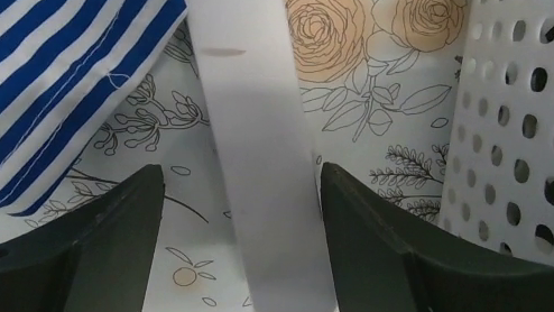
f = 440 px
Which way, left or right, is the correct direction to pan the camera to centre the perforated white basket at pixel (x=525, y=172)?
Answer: Right.
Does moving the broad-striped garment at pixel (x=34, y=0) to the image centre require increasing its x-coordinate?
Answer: Yes.
